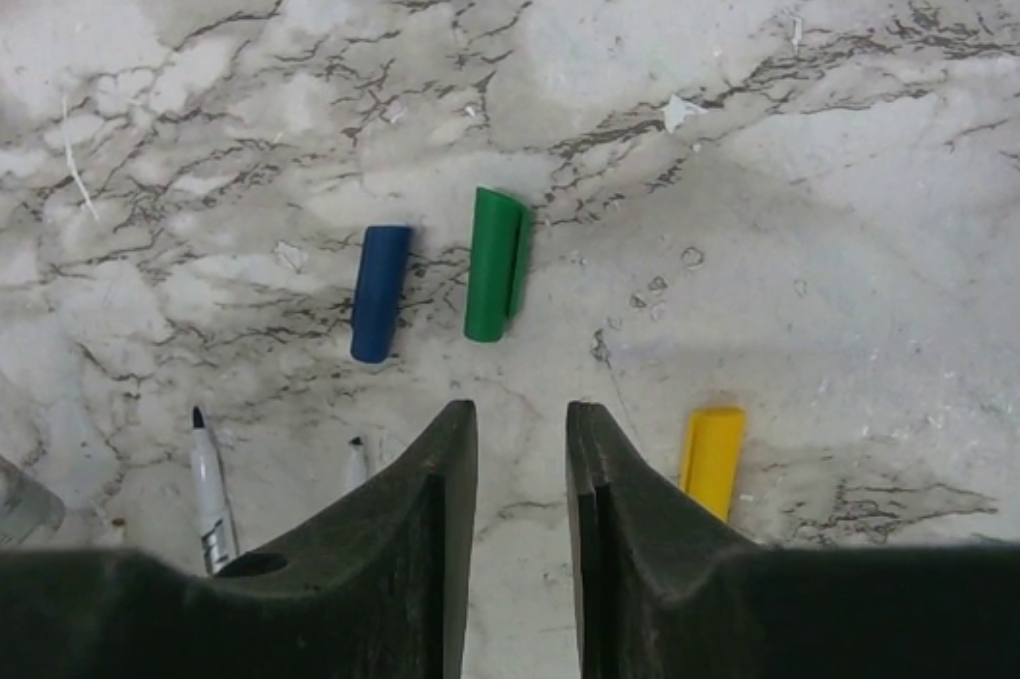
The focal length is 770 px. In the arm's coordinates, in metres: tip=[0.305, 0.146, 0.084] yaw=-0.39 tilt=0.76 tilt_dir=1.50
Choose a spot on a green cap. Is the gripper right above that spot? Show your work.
Green cap: pixel (504, 221)
Where the gripper would land: (597, 349)
Gap right in the image ≈ -0.022 m
Gap up in the image ≈ 0.036 m
Image right, in the arm's axes = (cos(yaw), sin(yaw)) = (cos(-0.39), sin(-0.39)) = (0.925, -0.380)
Image up, in the arm's axes = (-sin(yaw), cos(yaw)) = (0.380, 0.925)
Move = gap right × image right + gap up × image up = -0.022 × (0.925, -0.380) + 0.036 × (0.380, 0.925) = (-0.007, 0.042) m
Target = tip + move = (0.305, 0.146) + (-0.007, 0.042) = (0.298, 0.188) m
Distance to move = √((-0.007)² + 0.042²) = 0.043 m
Lined up (within 0.02 m)? 0.043 ≥ 0.02, so no
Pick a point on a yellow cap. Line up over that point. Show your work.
Yellow cap: pixel (715, 430)
Where the gripper would land: (597, 349)
Gap right in the image ≈ 0.033 m
Gap up in the image ≈ -0.018 m
Image right, in the arm's axes = (cos(yaw), sin(yaw)) = (cos(-0.39), sin(-0.39)) = (0.925, -0.380)
Image up, in the arm's axes = (-sin(yaw), cos(yaw)) = (0.380, 0.925)
Move = gap right × image right + gap up × image up = 0.033 × (0.925, -0.380) + (-0.018) × (0.380, 0.925) = (0.024, -0.029) m
Target = tip + move = (0.305, 0.146) + (0.024, -0.029) = (0.329, 0.117) m
Distance to move = √(0.024² + (-0.029)²) = 0.038 m
Lined up already (within 0.02 m)? 0.038 ≥ 0.02, so no
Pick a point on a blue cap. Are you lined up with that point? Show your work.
Blue cap: pixel (384, 260)
Where the gripper would land: (597, 349)
Gap right in the image ≈ -0.058 m
Gap up in the image ≈ 0.025 m
Image right, in the arm's axes = (cos(yaw), sin(yaw)) = (cos(-0.39), sin(-0.39)) = (0.925, -0.380)
Image up, in the arm's axes = (-sin(yaw), cos(yaw)) = (0.380, 0.925)
Move = gap right × image right + gap up × image up = -0.058 × (0.925, -0.380) + 0.025 × (0.380, 0.925) = (-0.044, 0.045) m
Target = tip + move = (0.305, 0.146) + (-0.044, 0.045) = (0.261, 0.191) m
Distance to move = √((-0.044)² + 0.045²) = 0.063 m
Lined up (within 0.02 m)? 0.063 ≥ 0.02, so no
